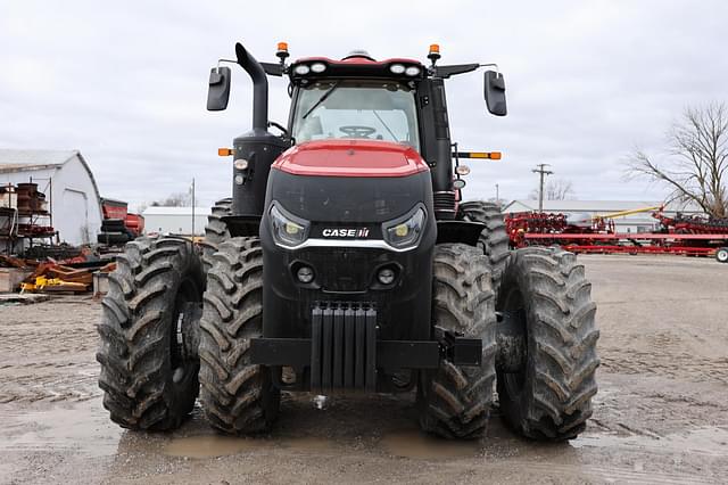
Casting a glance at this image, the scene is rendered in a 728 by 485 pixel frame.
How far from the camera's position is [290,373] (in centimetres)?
482

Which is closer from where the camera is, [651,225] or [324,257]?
[324,257]

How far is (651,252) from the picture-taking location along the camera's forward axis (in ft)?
107

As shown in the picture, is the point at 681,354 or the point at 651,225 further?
the point at 651,225

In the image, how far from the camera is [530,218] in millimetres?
34531

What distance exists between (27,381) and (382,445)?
391cm

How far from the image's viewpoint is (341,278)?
3703mm

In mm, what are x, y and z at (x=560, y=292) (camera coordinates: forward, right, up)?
(4312, 1308, -330)

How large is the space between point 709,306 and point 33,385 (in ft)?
39.8

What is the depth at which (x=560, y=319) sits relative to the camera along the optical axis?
4.23 meters

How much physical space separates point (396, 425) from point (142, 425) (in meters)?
1.83

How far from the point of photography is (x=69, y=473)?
3.89 meters

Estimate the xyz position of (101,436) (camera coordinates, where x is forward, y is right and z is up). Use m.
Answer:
(4.59, -1.86, -1.37)

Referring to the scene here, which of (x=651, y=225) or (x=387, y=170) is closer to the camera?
(x=387, y=170)

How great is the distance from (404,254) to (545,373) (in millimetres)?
1328

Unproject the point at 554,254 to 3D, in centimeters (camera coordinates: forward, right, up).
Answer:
(465, 137, -9)

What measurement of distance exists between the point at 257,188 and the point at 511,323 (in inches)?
84.0

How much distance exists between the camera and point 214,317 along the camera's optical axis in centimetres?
402

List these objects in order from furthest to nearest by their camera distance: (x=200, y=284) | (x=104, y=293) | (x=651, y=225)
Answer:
(x=651, y=225) > (x=104, y=293) > (x=200, y=284)

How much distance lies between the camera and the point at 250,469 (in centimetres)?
390

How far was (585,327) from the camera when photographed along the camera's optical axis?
4.24 metres

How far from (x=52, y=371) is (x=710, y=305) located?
12100 mm

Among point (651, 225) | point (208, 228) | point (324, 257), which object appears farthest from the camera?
point (651, 225)
